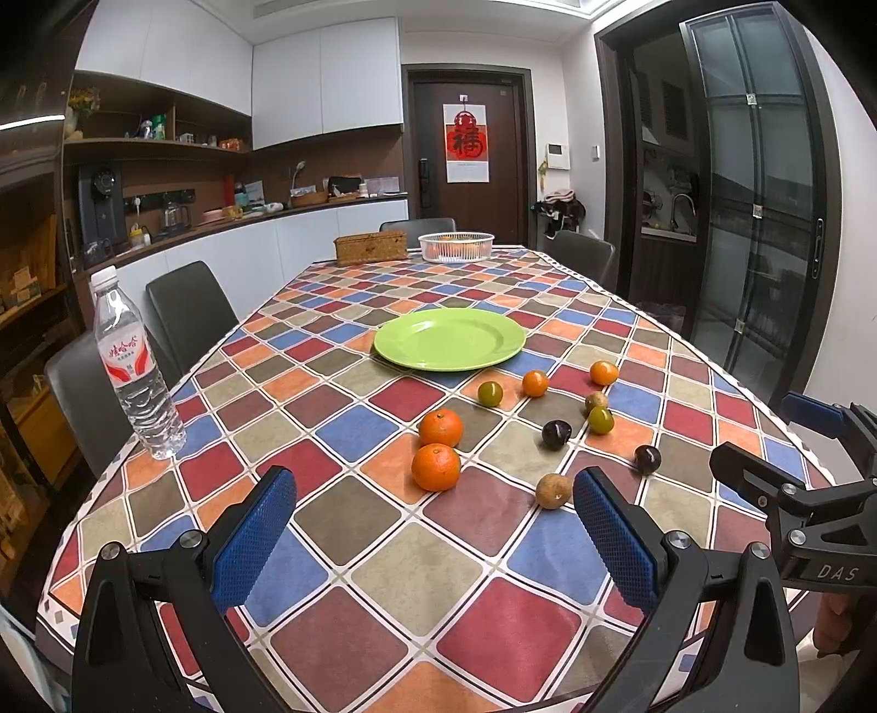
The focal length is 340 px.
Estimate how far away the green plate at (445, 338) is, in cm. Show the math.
Physical size ≈ 21.6 cm
Edges: (375, 339), (525, 339)
Size in pixels = 525 - 375 = 150 px
Depth = focal length × physical size / size in pixels = 340 × 21.6 / 150 = 49.0 cm
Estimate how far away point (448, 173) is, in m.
2.275
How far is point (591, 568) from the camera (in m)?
0.186
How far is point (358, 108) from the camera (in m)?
1.599
